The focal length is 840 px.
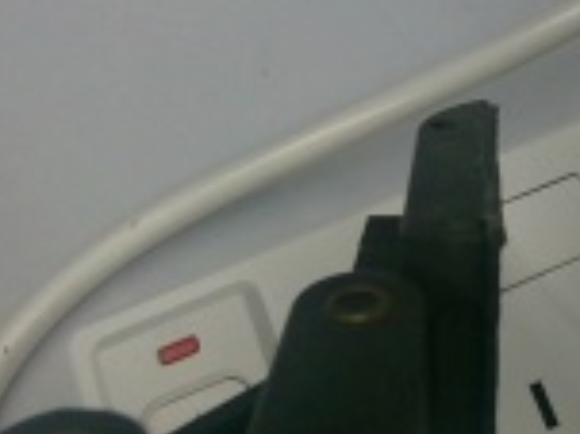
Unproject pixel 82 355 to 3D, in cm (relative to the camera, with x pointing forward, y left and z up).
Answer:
(15.4, 3.3, -2.3)

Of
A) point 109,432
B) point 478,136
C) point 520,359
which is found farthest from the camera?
point 520,359

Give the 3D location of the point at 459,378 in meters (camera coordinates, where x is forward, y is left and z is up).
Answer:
(0.078, -0.016, -0.015)

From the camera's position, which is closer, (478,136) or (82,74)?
(478,136)

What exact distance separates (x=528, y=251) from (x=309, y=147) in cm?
4.6

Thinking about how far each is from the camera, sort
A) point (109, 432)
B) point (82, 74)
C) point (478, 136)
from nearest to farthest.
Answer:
point (109, 432) → point (478, 136) → point (82, 74)

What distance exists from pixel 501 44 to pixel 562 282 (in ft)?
0.149

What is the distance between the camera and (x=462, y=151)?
9.0cm

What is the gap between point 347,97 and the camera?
0.177 meters

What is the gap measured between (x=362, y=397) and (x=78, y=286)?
0.119 meters

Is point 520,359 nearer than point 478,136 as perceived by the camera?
No

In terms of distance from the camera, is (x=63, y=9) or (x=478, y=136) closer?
(x=478, y=136)

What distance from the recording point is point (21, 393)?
0.591 feet

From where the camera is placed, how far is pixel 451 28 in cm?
17.4

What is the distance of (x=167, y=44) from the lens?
0.614 ft

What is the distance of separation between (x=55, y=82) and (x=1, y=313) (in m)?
0.048

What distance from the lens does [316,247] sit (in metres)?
0.148

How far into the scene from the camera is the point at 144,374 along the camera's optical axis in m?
0.149

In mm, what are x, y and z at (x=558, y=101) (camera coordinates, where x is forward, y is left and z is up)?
(166, -56, 24)

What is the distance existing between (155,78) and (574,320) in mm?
102

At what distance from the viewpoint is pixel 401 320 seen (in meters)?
0.072

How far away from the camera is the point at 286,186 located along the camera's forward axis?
0.578ft

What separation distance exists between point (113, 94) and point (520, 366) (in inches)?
4.09
